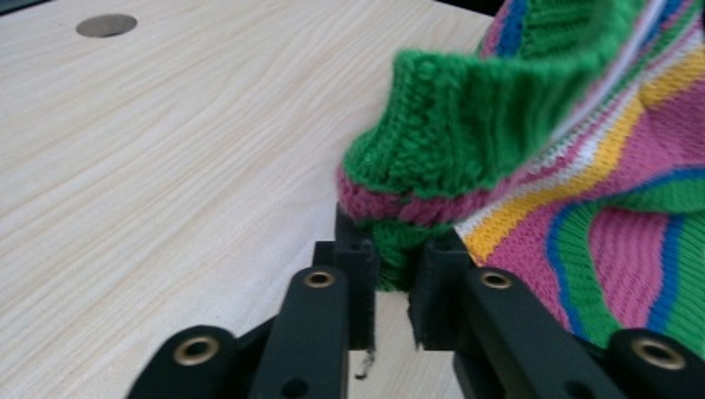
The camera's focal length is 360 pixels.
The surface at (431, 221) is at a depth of 3 inches.
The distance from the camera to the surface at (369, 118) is 10 inches.
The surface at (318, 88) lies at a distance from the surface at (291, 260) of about 6 inches.
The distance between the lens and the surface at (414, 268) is 4 inches.
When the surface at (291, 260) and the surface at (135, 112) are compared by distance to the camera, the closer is the surface at (291, 260).
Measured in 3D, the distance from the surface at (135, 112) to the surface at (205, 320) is 7 inches.
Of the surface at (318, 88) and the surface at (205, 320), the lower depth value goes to the surface at (205, 320).
